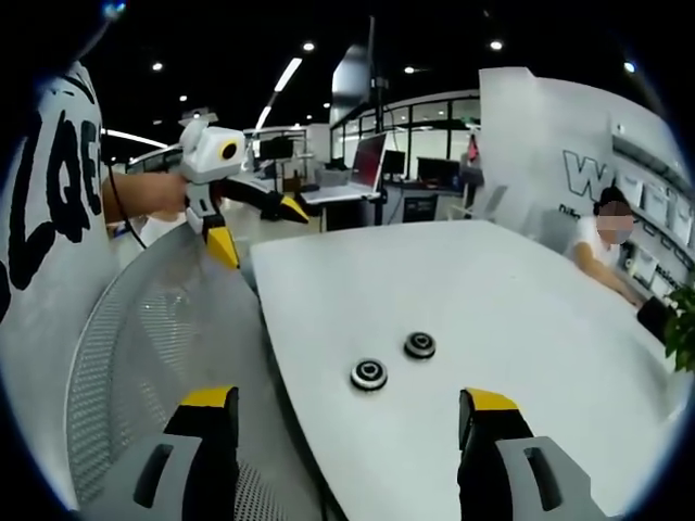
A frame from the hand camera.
Depth-wise, the surface at 479,361 or the surface at 382,264: which comes first? Reply in plain English.
=> The surface at 479,361 is in front.
For the surface at 422,377 and the surface at 445,147, which is farther from the camera? Reply in plain English.
=> Looks like the surface at 445,147.
I'm trying to figure out if the surface at 482,163 or the surface at 437,122 is closer to the camera. Which? Reply in plain English.
=> The surface at 482,163 sits closer.
Checking: how far is the surface at 352,413 from my camera right now, in inches? Reply in plain English.
=> About 8.6 in.
How distant is the surface at 479,361 from the surface at 352,413, in inches? Reply in plain English.
=> It's about 7.6 in.
I'm wondering how far the surface at 437,122 is from the surface at 382,264. Report lengths in inches. Reply in plain English.
=> It comes to 149.4 in.
